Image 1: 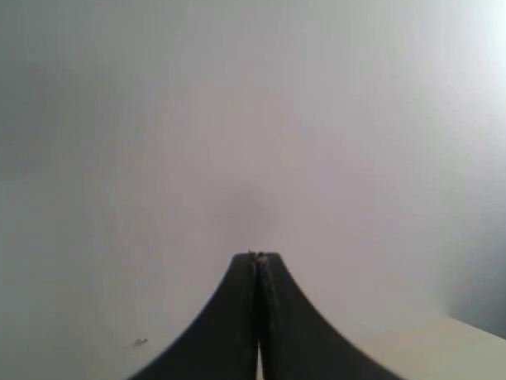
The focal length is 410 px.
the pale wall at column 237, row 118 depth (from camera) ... 30.8 in
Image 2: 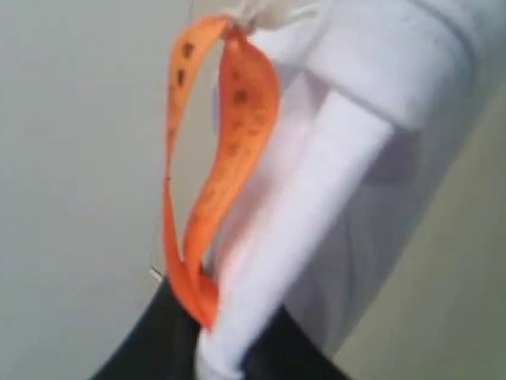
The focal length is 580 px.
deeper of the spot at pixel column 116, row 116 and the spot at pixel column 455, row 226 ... the spot at pixel column 116, row 116
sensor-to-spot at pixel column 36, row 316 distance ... 22.3 in
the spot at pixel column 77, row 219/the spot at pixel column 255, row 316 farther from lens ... the spot at pixel column 77, row 219
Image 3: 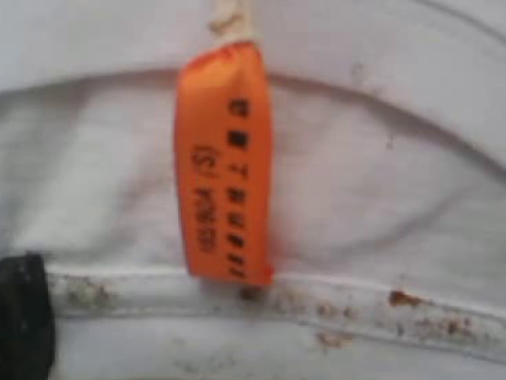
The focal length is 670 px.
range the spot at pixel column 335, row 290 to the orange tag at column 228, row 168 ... 1.5 in
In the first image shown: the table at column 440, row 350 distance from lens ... 39.2 in
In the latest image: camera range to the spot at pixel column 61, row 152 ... 5.0 in
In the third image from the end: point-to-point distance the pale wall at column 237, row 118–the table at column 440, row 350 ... 29.0 in
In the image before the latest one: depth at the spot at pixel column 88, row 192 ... 21.6 in
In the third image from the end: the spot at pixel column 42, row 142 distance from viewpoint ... 25.0 in
